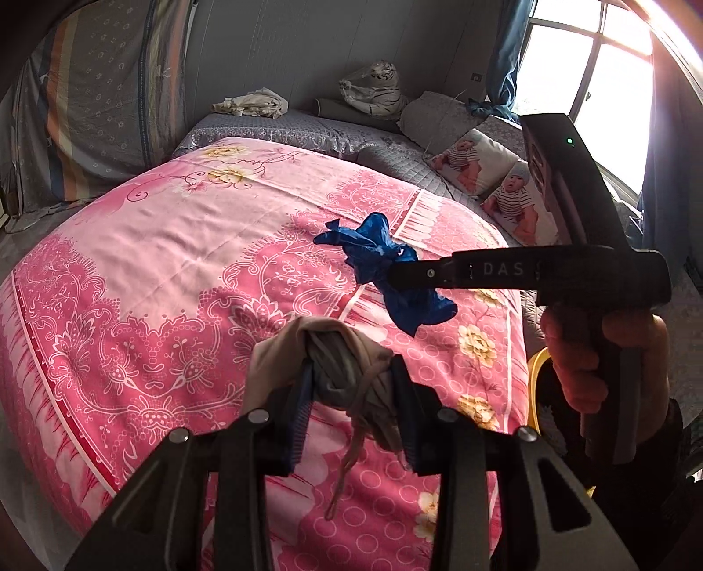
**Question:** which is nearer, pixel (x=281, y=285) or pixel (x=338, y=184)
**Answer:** pixel (x=281, y=285)

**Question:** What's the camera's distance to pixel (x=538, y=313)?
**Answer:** 23 inches

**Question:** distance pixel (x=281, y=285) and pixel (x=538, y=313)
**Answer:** 25 inches

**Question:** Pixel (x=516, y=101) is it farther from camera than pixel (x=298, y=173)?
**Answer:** yes

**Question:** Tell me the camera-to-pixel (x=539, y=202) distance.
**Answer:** 35 inches

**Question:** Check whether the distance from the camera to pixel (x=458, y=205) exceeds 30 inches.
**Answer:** no

